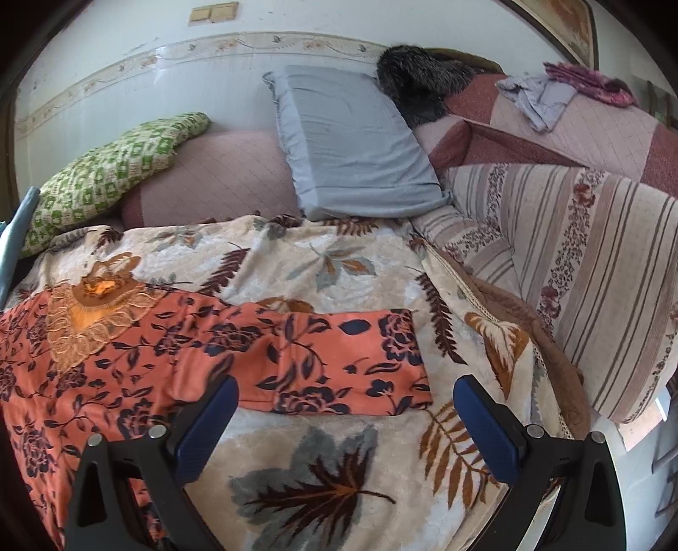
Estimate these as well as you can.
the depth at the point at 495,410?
The depth is 7.9 cm.

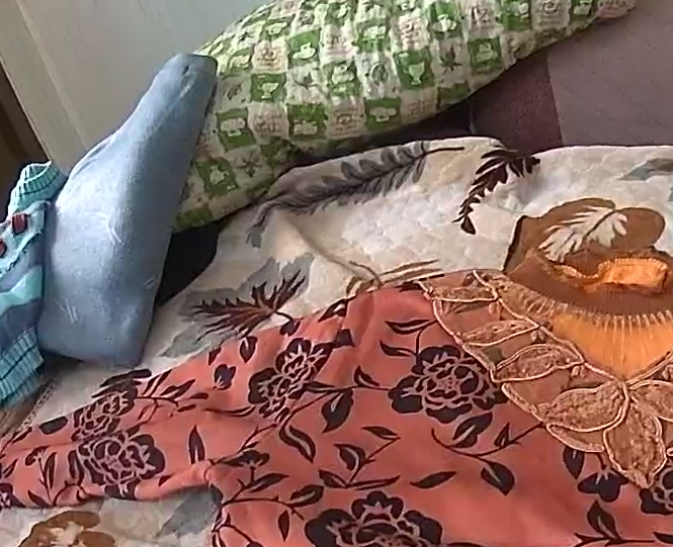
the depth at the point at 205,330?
The depth is 56.6 cm.

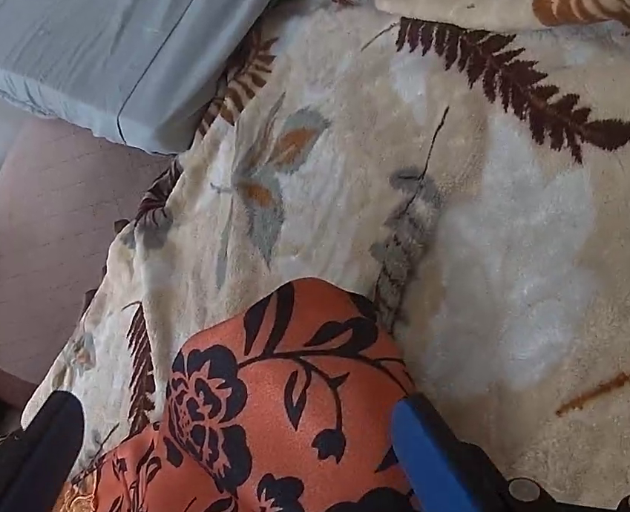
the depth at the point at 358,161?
The depth is 29.1 cm.

